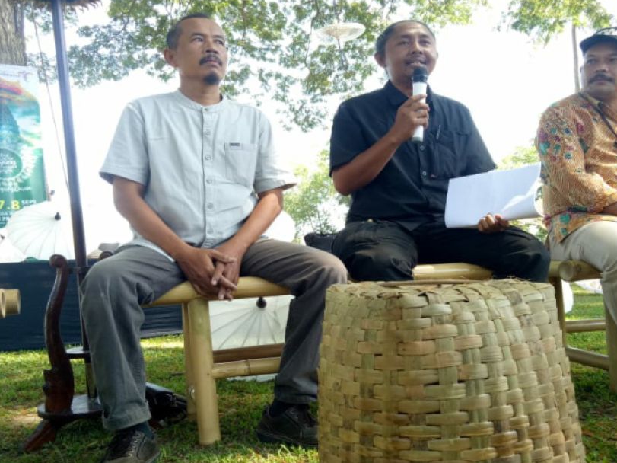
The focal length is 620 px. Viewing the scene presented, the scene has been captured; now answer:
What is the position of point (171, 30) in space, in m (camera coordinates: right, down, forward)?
(-0.59, -0.87, 2.71)

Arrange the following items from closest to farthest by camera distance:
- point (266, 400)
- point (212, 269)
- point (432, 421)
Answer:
point (432, 421) < point (212, 269) < point (266, 400)

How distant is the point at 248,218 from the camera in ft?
8.32

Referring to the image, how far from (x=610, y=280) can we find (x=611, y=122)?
0.81 m

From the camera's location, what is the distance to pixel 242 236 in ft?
7.93

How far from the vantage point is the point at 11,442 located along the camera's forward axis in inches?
94.7

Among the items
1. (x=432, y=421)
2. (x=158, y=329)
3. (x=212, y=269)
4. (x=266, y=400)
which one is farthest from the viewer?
(x=158, y=329)

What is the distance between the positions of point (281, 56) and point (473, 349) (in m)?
9.84

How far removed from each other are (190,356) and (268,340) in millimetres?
1015

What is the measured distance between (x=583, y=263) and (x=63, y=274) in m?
2.18

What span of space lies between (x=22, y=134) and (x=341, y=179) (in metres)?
4.81

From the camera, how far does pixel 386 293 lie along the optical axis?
1.23 meters

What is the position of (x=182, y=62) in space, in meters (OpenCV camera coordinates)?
(-0.54, -0.72, 2.66)

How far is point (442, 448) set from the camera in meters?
1.12

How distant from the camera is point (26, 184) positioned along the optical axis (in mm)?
6351

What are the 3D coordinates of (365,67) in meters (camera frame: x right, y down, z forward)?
(0.97, -2.76, 10.41)

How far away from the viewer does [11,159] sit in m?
6.31

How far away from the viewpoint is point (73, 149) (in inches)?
105

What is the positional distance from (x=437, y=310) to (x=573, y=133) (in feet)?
6.33

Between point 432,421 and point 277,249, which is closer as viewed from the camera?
point 432,421

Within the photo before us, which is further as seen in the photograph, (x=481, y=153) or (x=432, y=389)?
(x=481, y=153)

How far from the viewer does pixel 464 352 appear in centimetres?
115

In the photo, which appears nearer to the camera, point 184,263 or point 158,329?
point 184,263
